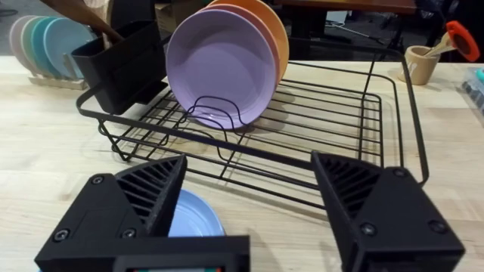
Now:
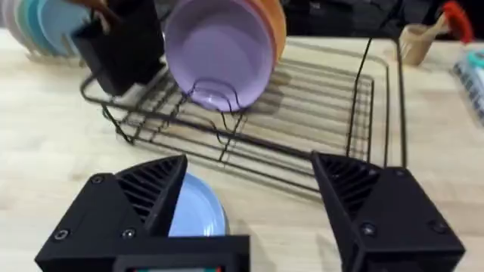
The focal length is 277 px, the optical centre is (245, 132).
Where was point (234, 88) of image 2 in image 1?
[236, 104]
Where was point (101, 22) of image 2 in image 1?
[104, 41]
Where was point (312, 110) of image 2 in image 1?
[318, 127]
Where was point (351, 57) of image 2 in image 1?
[355, 76]
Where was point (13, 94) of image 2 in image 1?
[12, 115]
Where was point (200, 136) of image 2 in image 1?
[201, 153]
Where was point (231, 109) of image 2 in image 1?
[234, 126]
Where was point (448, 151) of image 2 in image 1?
[468, 167]
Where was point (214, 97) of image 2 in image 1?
[216, 114]
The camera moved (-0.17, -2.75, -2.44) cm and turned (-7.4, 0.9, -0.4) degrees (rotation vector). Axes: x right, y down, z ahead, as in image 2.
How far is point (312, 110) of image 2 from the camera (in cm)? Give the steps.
Same point in image 1: (318, 127)
Lens distortion: small
With the camera's turn undone = (318, 127) rotated by (7.4, -0.9, 0.4) degrees = (314, 92)
Disparity in y = 92 - 110 = -18 px
Pixels from centre = 92 - 132 = -40 px
Depth = (focal length × move down - pixels from centre × move ahead) / disparity = (277 × (-2.75) - (-40) × (-2.44)) / (-18) = (-761.75 - 97.6) / (-18) = -859.35 / (-18) = 47.7 cm
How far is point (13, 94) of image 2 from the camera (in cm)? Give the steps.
Same point in image 1: (12, 115)
Lens distortion: small
With the camera's turn undone = (12, 115) rotated by (7.4, -0.9, 0.4) degrees = (1, 76)
Disparity in y = 76 - 94 = -18 px
Pixels from centre = 76 - 132 = -56 px
Depth = (focal length × move down - pixels from centre × move ahead) / disparity = (277 × (-2.75) - (-56) × (-2.44)) / (-18) = (-761.75 - 136.64) / (-18) = -898.39 / (-18) = 49.9 cm
